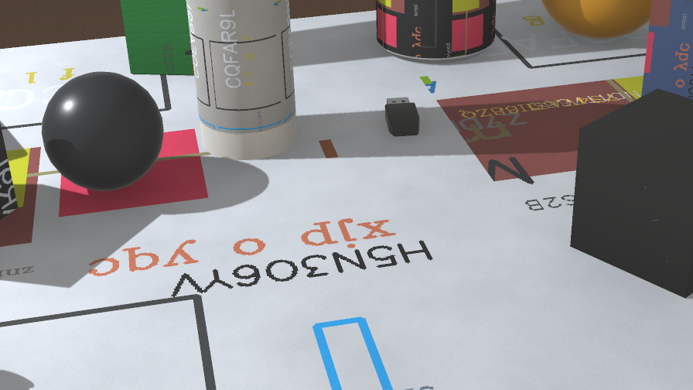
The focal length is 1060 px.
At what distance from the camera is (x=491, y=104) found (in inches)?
23.11

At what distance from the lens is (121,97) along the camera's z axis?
1.592 feet

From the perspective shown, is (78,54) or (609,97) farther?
(78,54)

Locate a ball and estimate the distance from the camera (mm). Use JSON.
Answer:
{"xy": [102, 131], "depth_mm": 478}

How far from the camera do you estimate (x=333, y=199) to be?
0.498 m

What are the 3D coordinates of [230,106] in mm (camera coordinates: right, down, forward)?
(-57, -44, 523)

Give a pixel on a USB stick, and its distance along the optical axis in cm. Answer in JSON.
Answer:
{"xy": [401, 117], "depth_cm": 55.5}

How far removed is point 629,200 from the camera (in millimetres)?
422

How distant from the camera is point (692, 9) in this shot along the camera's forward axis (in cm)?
46.0

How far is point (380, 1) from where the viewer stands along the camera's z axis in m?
0.642

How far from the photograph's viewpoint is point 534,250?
1.487 feet

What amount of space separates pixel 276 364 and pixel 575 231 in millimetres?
144

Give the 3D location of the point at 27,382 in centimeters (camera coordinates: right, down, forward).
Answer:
(-11.6, 6.8, 38.6)

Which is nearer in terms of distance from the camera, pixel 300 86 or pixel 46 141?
pixel 46 141

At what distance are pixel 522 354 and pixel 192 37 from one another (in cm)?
23.5

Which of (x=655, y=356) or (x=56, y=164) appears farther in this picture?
(x=56, y=164)

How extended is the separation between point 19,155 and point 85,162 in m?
0.085

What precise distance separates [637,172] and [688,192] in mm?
22

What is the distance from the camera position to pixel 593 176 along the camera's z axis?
431 millimetres
